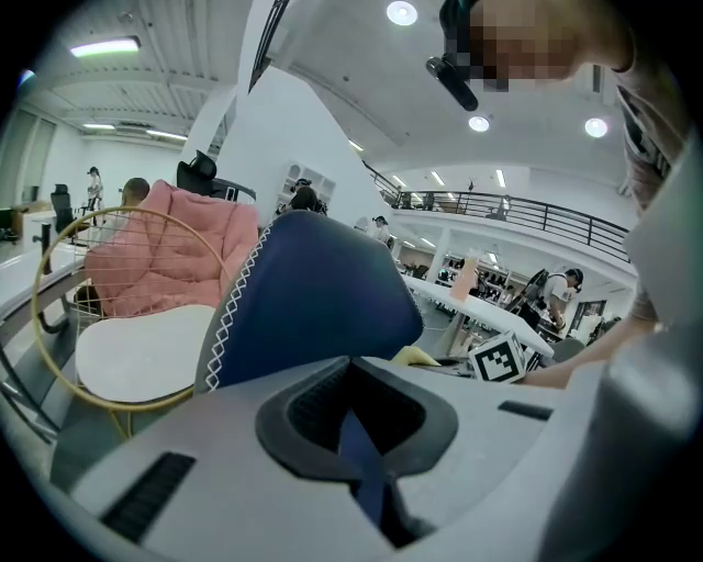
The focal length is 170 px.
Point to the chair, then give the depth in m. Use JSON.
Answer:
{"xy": [320, 307], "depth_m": 0.194}

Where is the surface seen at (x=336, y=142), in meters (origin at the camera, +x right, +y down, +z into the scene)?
(-0.256, -2.776, 2.847)

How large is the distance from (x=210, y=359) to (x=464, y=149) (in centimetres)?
778.6

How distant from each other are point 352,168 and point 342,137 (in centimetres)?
70.7

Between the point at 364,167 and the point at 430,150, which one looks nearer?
the point at 364,167

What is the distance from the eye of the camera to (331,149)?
284.0cm

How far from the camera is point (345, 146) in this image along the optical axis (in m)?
3.00

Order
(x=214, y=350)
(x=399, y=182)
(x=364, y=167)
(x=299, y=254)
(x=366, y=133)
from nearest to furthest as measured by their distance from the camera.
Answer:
(x=214, y=350) < (x=299, y=254) < (x=364, y=167) < (x=366, y=133) < (x=399, y=182)

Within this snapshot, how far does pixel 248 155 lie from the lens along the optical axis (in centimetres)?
205.3

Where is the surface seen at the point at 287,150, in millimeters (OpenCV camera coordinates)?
(-1076, -2188, 2365)

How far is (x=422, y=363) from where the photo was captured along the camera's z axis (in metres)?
0.28

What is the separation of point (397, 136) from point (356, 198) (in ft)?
16.34

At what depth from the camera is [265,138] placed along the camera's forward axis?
82.17 inches

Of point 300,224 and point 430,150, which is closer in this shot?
point 300,224

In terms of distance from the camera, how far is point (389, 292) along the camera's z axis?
1.060 ft

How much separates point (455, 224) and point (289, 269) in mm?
5935

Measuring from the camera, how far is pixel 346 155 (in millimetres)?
3088

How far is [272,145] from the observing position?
219.8 centimetres

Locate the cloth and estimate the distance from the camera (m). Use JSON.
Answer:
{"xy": [415, 357], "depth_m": 0.284}
